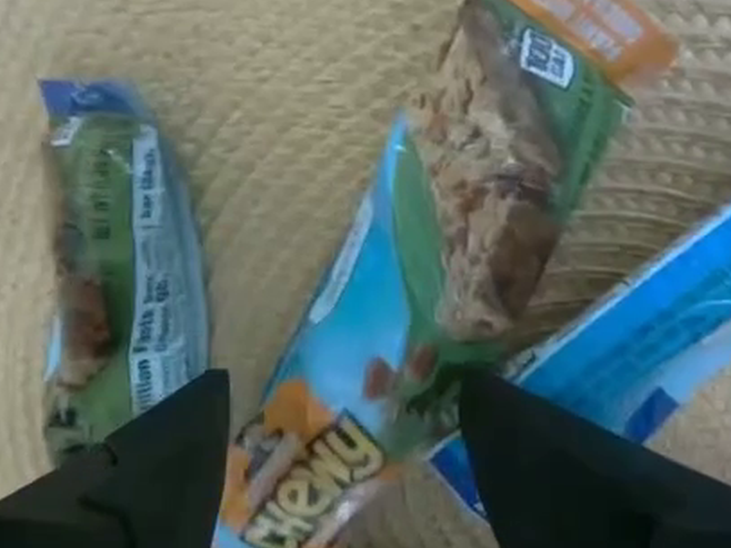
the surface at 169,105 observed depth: 4.9 inches.
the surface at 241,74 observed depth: 4.8 inches.
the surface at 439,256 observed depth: 4.1 inches.
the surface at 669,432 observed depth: 5.0 inches.
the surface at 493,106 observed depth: 4.0 inches.
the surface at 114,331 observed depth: 4.2 inches.
